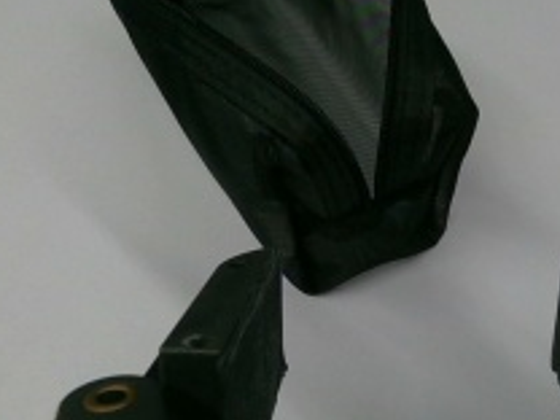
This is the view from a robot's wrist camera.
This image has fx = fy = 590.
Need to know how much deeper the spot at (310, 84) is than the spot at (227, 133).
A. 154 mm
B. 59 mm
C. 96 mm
C. 96 mm
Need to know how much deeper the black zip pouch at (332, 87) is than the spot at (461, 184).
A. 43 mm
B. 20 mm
A. 43 mm
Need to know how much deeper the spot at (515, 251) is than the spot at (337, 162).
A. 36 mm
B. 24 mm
A. 36 mm
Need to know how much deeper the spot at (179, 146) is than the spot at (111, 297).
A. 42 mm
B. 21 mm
A. 42 mm
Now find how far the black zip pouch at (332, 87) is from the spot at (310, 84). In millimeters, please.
10 mm
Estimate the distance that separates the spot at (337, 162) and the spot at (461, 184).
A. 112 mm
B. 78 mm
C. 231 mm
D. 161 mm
B. 78 mm
